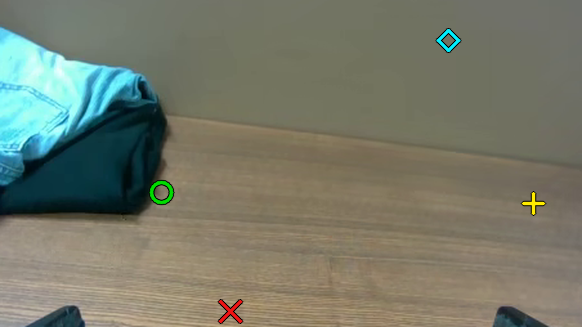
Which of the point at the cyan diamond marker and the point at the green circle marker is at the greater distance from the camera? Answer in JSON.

{"answer": "point at the cyan diamond marker"}

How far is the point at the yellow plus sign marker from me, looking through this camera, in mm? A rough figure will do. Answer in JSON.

{"answer_mm": 540}

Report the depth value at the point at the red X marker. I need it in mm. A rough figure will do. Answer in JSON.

{"answer_mm": 312}

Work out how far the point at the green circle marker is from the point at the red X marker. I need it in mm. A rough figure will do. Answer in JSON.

{"answer_mm": 172}

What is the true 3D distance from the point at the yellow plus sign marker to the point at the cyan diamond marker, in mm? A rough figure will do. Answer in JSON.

{"answer_mm": 241}

